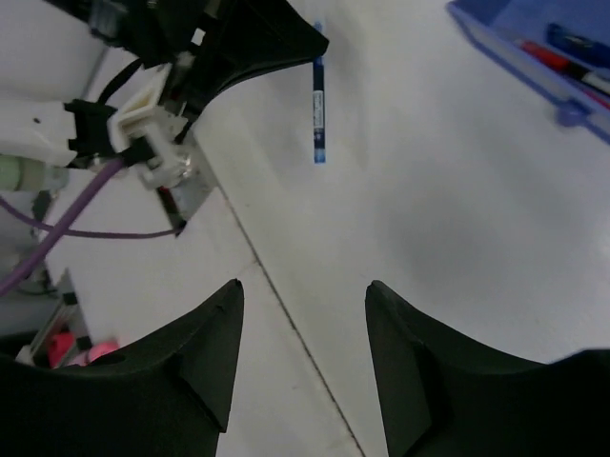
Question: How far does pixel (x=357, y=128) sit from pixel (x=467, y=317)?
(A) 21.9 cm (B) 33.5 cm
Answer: A

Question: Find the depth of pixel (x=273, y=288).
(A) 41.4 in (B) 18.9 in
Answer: B

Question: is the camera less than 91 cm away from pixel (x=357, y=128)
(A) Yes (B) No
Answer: A

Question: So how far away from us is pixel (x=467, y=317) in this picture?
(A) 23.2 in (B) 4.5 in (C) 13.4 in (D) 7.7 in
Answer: C

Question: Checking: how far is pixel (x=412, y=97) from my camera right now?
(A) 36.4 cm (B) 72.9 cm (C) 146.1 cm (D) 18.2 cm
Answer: A

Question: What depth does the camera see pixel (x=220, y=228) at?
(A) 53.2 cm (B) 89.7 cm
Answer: A

